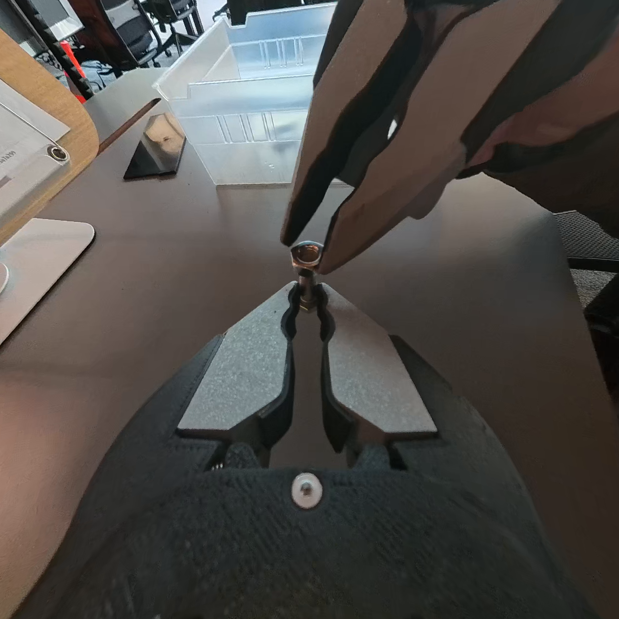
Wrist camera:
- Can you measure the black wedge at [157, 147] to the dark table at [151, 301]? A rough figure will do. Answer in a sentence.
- The segment joining the black wedge at [157, 147] and the dark table at [151, 301] has a length of 28 cm.
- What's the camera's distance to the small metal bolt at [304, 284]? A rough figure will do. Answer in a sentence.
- The small metal bolt at [304, 284] has a depth from the camera of 13 cm.
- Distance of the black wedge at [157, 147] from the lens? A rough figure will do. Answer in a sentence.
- The black wedge at [157, 147] has a depth from the camera of 38 cm.
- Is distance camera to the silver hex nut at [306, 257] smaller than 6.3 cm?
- No
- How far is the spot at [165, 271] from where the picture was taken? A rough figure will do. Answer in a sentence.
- The spot at [165, 271] has a depth from the camera of 25 cm.
